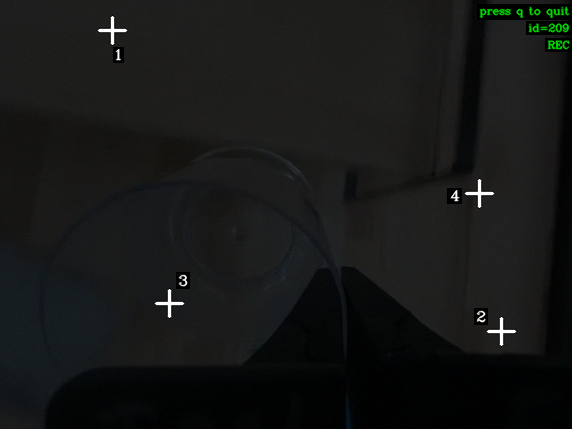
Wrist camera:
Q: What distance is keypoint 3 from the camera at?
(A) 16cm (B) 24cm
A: A
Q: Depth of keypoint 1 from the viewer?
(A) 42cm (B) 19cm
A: B
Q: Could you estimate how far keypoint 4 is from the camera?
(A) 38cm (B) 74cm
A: A
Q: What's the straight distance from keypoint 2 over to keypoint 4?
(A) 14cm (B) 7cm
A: A
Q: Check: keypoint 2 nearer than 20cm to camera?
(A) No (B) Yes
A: A
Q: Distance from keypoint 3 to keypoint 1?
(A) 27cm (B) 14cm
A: B
